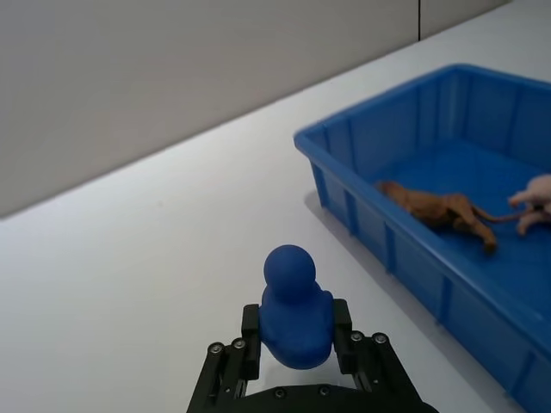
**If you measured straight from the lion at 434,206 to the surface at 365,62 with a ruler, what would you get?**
Around 0.414 m, point to point.

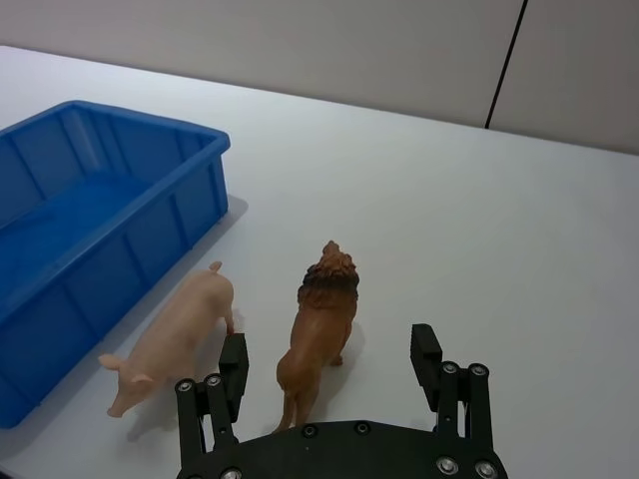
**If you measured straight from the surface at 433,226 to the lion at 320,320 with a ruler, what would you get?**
Around 0.180 m, point to point.

